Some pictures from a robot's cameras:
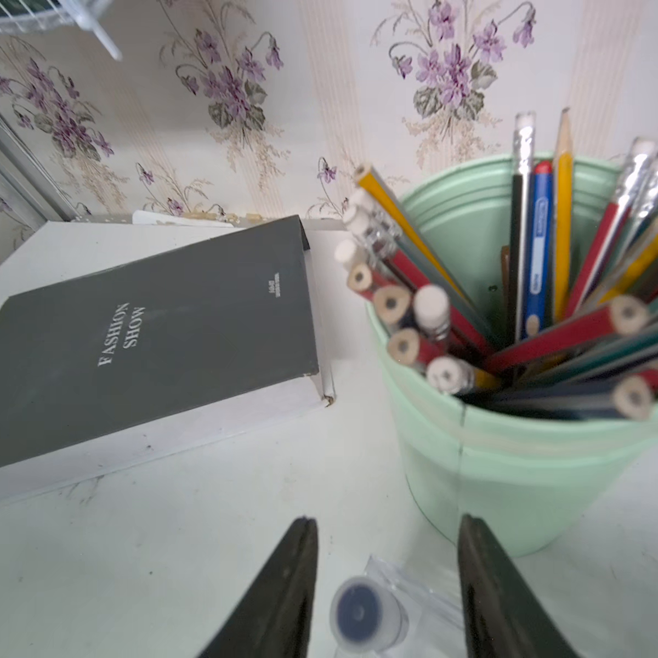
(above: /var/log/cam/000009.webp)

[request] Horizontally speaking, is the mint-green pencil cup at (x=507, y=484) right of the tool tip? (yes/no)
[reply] Yes
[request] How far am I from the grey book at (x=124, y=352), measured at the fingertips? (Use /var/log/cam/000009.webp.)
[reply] Around 0.252 m
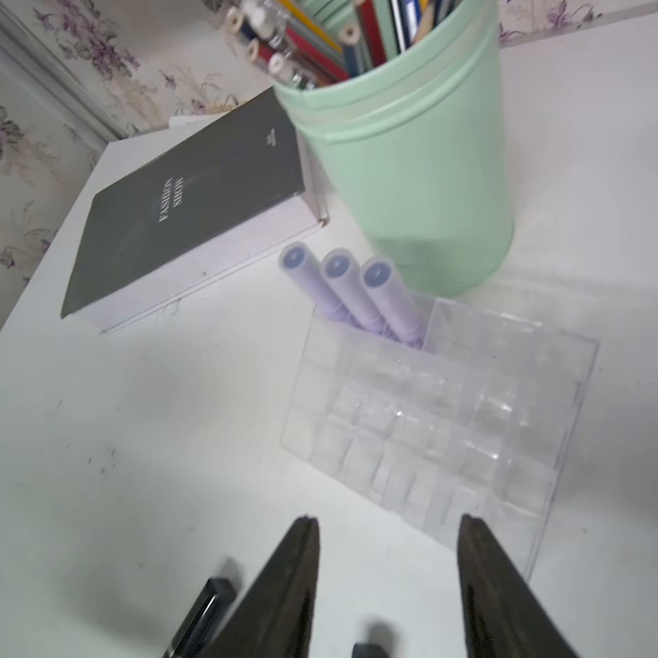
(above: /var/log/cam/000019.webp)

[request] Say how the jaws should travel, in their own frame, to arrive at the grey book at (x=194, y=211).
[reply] 0.177 m left; 0.024 m up; 0.286 m forward
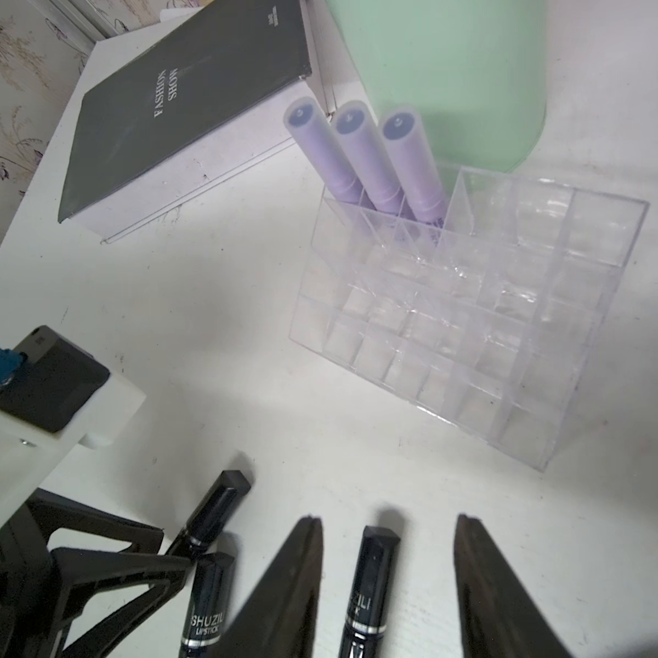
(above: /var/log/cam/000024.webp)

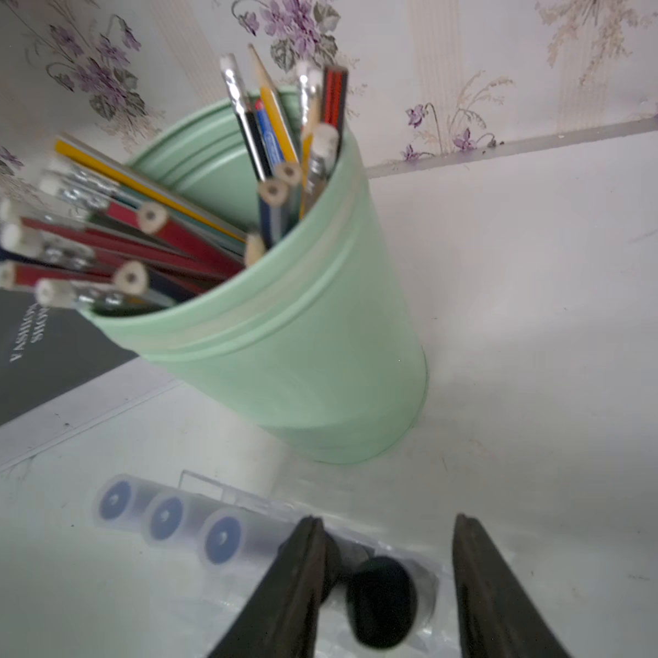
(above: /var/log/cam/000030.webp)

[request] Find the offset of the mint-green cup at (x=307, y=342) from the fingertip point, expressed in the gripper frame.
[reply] 0.026 m left; 0.028 m up; 0.046 m forward
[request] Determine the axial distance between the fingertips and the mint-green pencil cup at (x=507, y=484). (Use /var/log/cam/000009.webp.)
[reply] Around 0.010 m
